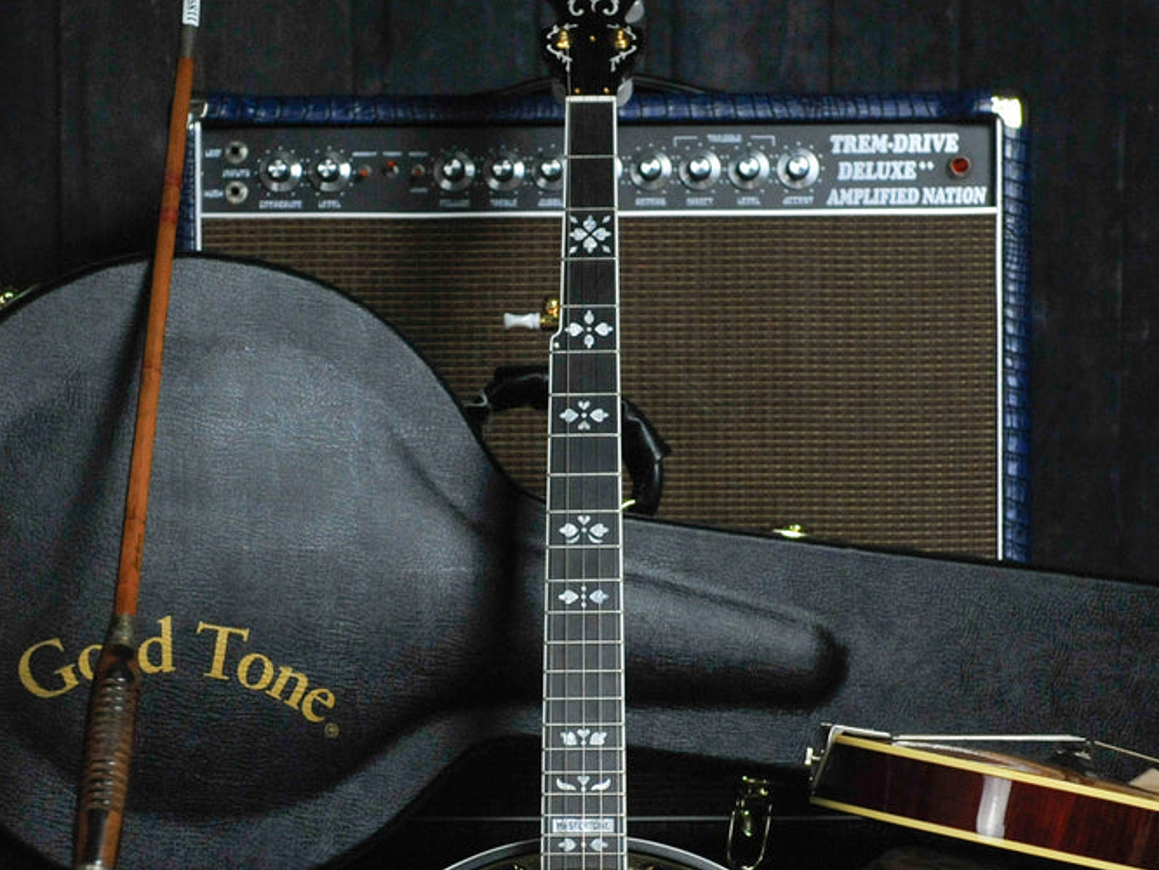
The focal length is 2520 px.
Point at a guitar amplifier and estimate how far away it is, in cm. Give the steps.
Pixel: (724, 286)
Opposite edges: (188, 153), (1024, 369)
Span in pixels = √((1024 - 188)² + (369 - 153)²) = 863 px
Actual span ≈ 65.7 cm
Distance from the camera = focal length × actual span / span in pixels = 2520 × 65.7 / 863 = 191.8 cm
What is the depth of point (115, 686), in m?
1.45
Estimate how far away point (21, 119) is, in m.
2.28
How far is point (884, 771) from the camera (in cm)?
159.3
